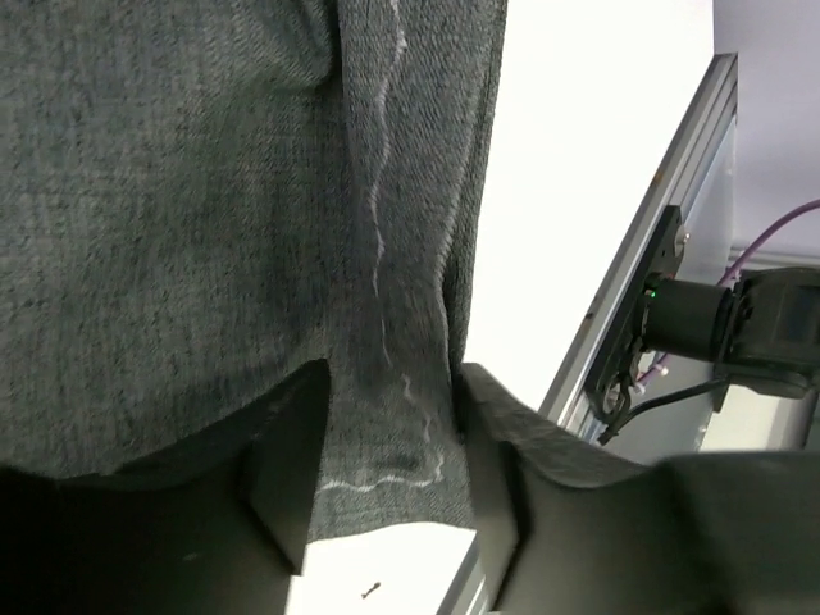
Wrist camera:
Q1. How far is it, along the gripper's heading, from the fingertips to the grey cloth near (244, 180)? Measure in cm.
A1. About 3.4 centimeters

Q2. Would you say the grey cloth near (244, 180) is left or right of the gripper?
A2. Left

